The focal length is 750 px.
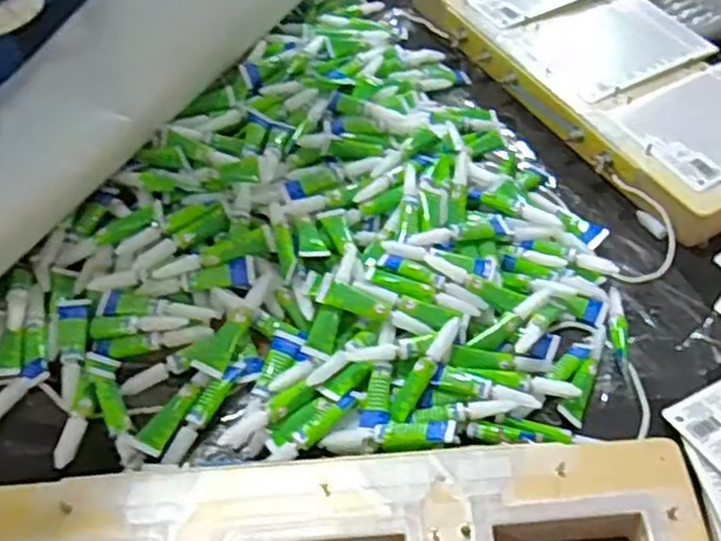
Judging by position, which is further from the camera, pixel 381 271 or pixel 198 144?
pixel 198 144

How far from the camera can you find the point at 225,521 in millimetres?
417

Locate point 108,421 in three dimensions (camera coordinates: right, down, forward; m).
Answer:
(-0.152, 0.093, 0.492)

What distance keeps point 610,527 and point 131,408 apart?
1.024 ft

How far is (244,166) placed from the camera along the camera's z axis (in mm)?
581

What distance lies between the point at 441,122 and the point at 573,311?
213mm

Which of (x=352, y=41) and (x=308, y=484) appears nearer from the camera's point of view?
(x=308, y=484)

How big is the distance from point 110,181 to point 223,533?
12.13 inches

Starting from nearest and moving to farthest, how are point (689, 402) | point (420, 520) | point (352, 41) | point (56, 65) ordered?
1. point (420, 520)
2. point (689, 402)
3. point (56, 65)
4. point (352, 41)

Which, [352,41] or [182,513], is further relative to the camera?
[352,41]

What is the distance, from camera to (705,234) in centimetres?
57.8

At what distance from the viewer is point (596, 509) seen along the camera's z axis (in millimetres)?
414

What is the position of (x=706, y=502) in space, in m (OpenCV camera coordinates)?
(0.210, 0.141, 0.429)

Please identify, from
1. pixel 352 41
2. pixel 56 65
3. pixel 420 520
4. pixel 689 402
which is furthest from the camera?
pixel 352 41

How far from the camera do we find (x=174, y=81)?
62.3cm

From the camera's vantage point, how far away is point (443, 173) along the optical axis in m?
0.595

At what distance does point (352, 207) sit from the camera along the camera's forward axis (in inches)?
22.54

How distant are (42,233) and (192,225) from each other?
99mm

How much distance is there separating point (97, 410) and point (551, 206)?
366 mm

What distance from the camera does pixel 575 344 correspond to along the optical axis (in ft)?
1.705

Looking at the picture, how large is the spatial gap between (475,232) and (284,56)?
26.9 cm

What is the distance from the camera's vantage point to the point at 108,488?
0.436 metres

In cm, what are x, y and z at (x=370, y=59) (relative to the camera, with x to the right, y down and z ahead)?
(1.3, -19.7, 71.3)
